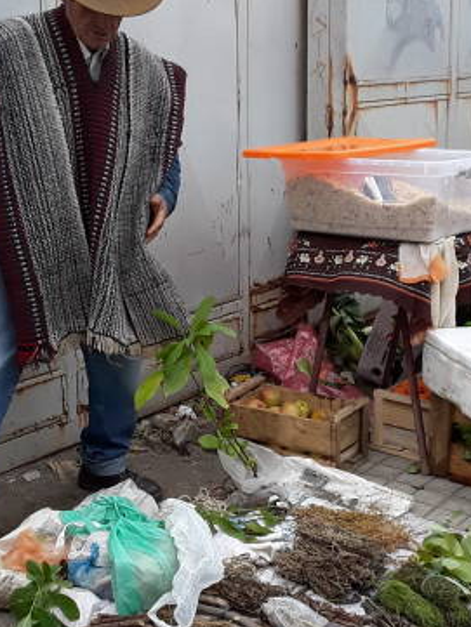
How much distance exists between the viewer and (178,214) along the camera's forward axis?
507 cm

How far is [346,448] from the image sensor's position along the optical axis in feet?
15.5

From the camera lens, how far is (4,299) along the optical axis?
12.6 ft

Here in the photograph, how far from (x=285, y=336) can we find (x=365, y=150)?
4.58 ft

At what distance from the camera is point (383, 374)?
4.99 metres

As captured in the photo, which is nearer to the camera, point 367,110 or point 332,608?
point 332,608

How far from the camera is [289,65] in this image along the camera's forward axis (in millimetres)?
5667

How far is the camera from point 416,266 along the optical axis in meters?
4.48

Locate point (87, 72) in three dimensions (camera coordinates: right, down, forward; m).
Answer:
(-0.53, -0.87, 3.88)

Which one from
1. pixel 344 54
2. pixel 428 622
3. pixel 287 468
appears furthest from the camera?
pixel 344 54

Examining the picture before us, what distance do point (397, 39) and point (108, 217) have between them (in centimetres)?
281

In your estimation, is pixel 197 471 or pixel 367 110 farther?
pixel 367 110

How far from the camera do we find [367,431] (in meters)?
4.82

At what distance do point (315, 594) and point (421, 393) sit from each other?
4.67ft

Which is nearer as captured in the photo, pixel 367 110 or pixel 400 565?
pixel 400 565

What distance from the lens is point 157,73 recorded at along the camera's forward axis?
4.11 meters

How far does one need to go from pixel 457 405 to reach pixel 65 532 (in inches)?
64.7

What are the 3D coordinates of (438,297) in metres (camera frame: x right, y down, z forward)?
(0.85, -0.07, 4.53)

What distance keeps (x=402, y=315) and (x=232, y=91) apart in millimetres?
1470

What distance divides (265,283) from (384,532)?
82.6 inches

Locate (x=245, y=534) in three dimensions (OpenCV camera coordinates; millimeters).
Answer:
(38, 796, 3917)

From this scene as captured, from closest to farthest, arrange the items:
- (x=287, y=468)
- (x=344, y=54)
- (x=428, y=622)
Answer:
(x=428, y=622) → (x=287, y=468) → (x=344, y=54)

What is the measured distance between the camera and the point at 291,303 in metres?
4.96
